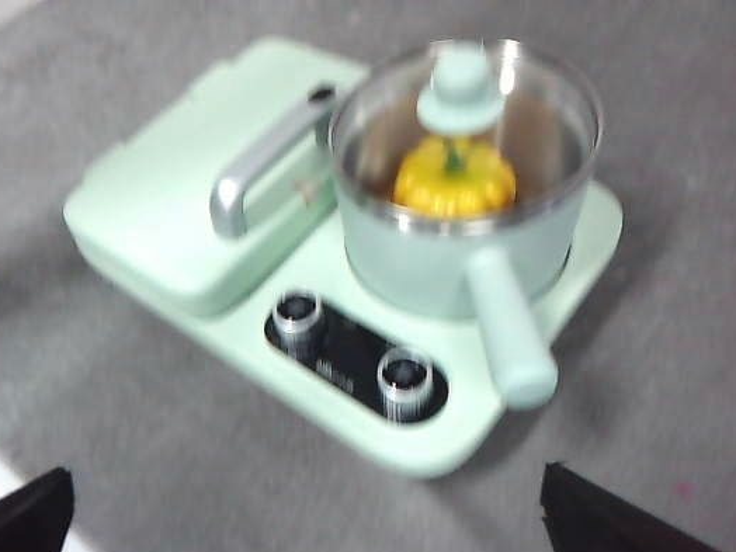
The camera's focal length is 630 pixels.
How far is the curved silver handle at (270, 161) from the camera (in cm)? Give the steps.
Actual size ≈ 12.7 cm
Edges: (213, 224), (333, 93)
Size in pixels = √((333 − 213)² + (224 − 93)²) = 178 px
Depth = focal length × actual size ÷ size in pixels = 630 × 12.7 ÷ 178 = 44.9 cm
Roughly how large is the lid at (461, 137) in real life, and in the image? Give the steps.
Actual size ≈ 15.6 cm
Edges: (330, 140), (600, 134)
Size in pixels = √((600 − 330)² + (140 − 134)²) = 270 px
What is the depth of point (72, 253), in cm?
58.0
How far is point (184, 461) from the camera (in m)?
0.445
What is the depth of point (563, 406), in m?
0.426
